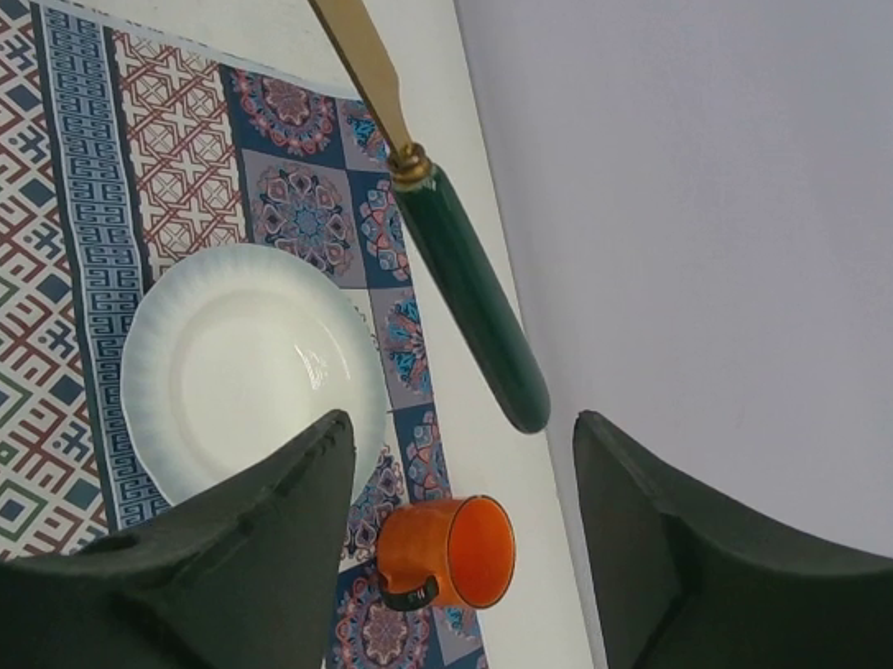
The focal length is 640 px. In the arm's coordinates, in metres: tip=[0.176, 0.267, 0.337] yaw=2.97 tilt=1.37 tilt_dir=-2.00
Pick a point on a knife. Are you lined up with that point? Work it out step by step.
Knife: at (438, 222)
Spot straight below the gripper: (1, 511)
Gap right in the picture: about -0.037 m (measured parallel to the ground, though from here the point appears right of the landing spot)
Gap up in the picture: about 0.027 m
Picture right, in the arm's axes = (cos(yaw), sin(yaw)) = (cos(2.97), sin(2.97)) = (-0.985, 0.171)
Picture up, in the arm's axes = (-sin(yaw), cos(yaw)) = (-0.171, -0.985)
Move = gap right * picture right + gap up * picture up = -0.037 * (-0.985, 0.171) + 0.027 * (-0.171, -0.985) = (0.032, -0.033) m
New position = tip + move = (0.176, 0.267) + (0.032, -0.033) = (0.208, 0.234) m
Distance to move = sqrt(0.032^2 + (-0.033)^2) = 0.046 m
Lined up (within 0.02 m)? 0.046 >= 0.02, so no
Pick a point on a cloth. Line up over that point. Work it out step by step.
Cloth: at (115, 148)
Spot straight below the gripper: (1, 511)
Gap right in the picture: about 0.010 m
Gap up in the picture: about 0.241 m
Picture right, in the arm's axes = (cos(yaw), sin(yaw)) = (cos(2.97), sin(2.97)) = (-0.985, 0.171)
Picture up, in the arm's axes = (-sin(yaw), cos(yaw)) = (-0.171, -0.985)
Move = gap right * picture right + gap up * picture up = 0.010 * (-0.985, 0.171) + 0.241 * (-0.171, -0.985) = (-0.051, -0.236) m
New position = tip + move = (0.176, 0.267) + (-0.051, -0.236) = (0.125, 0.031) m
Distance to move = sqrt((-0.051)^2 + (-0.236)^2) = 0.241 m
Lined up before moving (within 0.02 m)? 0.241 >= 0.02, so no
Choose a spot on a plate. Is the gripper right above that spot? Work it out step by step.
Plate: at (247, 346)
Spot straight below the gripper: (1, 511)
Gap right in the picture: about 0.124 m
Gap up in the picture: about 0.129 m
Picture right, in the arm's axes = (cos(yaw), sin(yaw)) = (cos(2.97), sin(2.97)) = (-0.985, 0.171)
Picture up, in the arm's axes = (-sin(yaw), cos(yaw)) = (-0.171, -0.985)
Move = gap right * picture right + gap up * picture up = 0.124 * (-0.985, 0.171) + 0.129 * (-0.171, -0.985) = (-0.144, -0.106) m
New position = tip + move = (0.176, 0.267) + (-0.144, -0.106) = (0.032, 0.161) m
Distance to move = sqrt((-0.144)^2 + (-0.106)^2) = 0.179 m
Lined up (within 0.02 m)? 0.179 >= 0.02, so no
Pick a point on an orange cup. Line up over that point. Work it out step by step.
Orange cup: at (448, 548)
Spot straight below the gripper: (1, 511)
Gap right in the picture: about 0.269 m
Gap up in the picture: about -0.007 m
Picture right, in the arm's axes = (cos(yaw), sin(yaw)) = (cos(2.97), sin(2.97)) = (-0.985, 0.171)
Picture up, in the arm's axes = (-sin(yaw), cos(yaw)) = (-0.171, -0.985)
Move = gap right * picture right + gap up * picture up = 0.269 * (-0.985, 0.171) + (-0.007) * (-0.171, -0.985) = (-0.264, 0.053) m
New position = tip + move = (0.176, 0.267) + (-0.264, 0.053) = (-0.088, 0.320) m
Distance to move = sqrt((-0.264)^2 + 0.053^2) = 0.269 m
Lined up before moving (within 0.02 m)? 0.269 >= 0.02, so no
